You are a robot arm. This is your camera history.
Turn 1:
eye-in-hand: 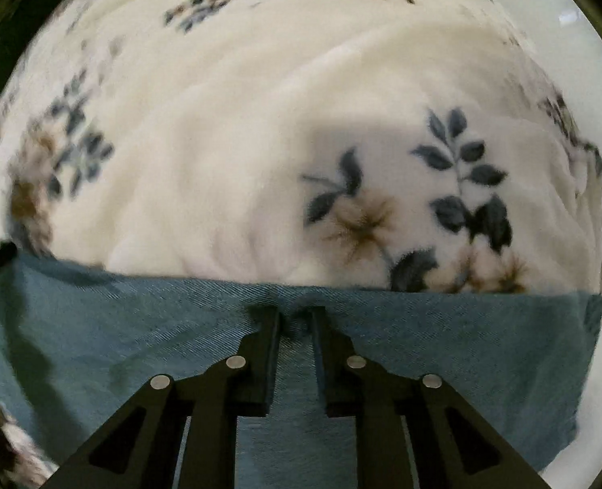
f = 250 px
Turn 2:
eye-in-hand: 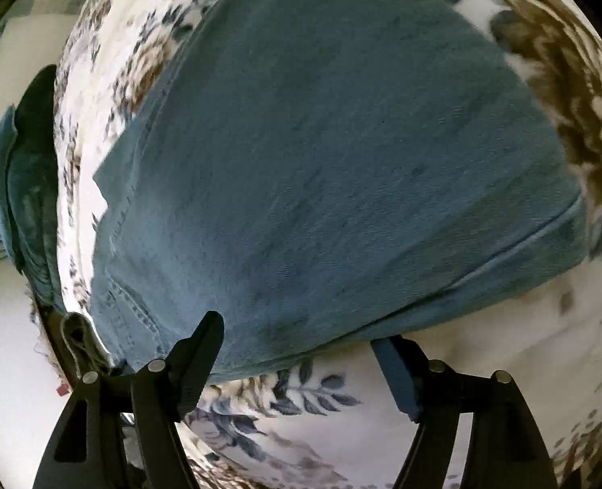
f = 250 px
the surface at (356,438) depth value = 11.3 cm
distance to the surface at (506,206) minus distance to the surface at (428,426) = 2.3 cm
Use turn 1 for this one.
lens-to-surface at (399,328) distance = 10.9 cm
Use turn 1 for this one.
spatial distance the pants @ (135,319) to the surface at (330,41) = 18.7 cm
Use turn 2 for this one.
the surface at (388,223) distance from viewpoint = 9.1 cm
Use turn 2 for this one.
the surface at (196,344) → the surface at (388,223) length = 9.0 cm
